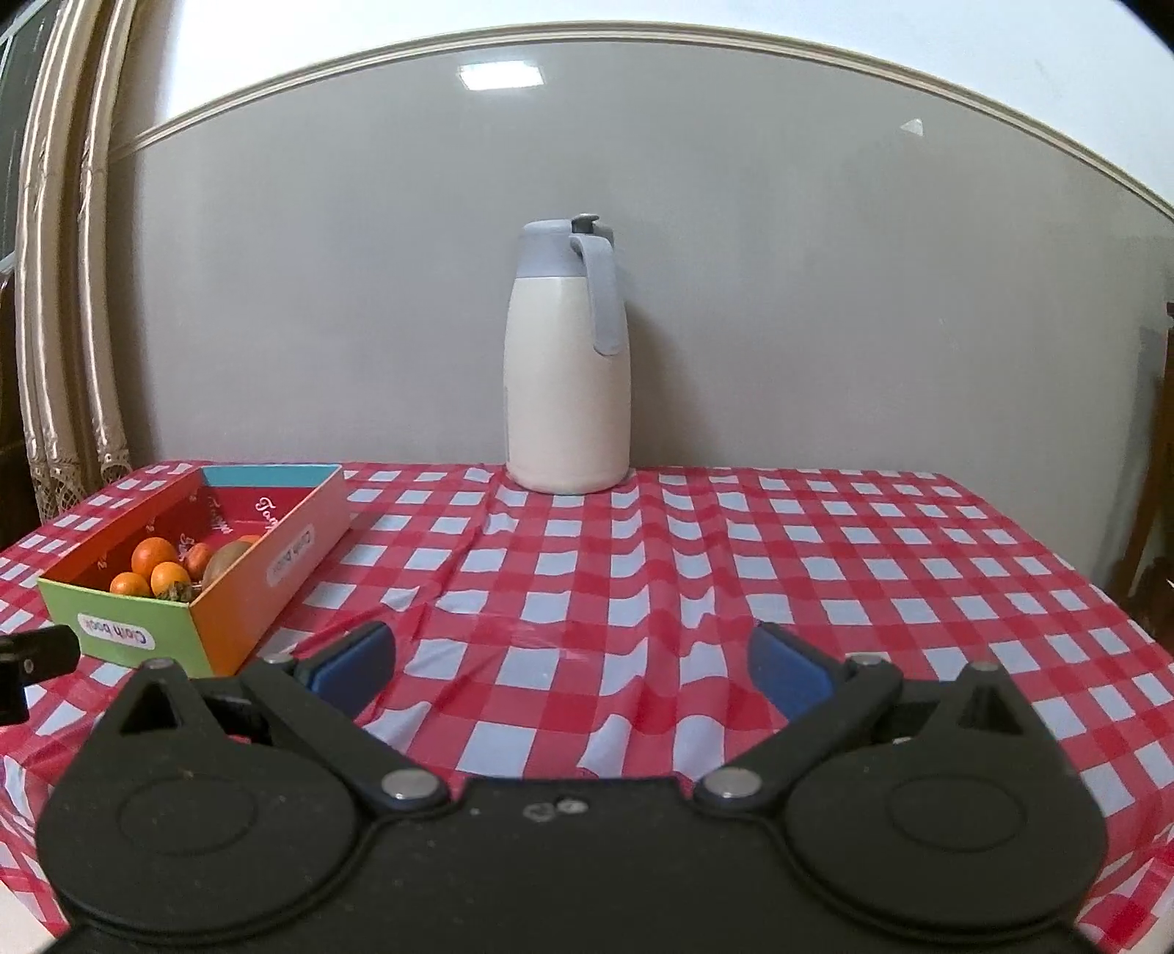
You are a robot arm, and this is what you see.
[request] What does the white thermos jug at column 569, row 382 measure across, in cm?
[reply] about 12.2 centimetres
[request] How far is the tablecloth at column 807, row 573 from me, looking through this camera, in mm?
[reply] about 386 millimetres
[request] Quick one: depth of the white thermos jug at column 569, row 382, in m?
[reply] about 0.499 metres
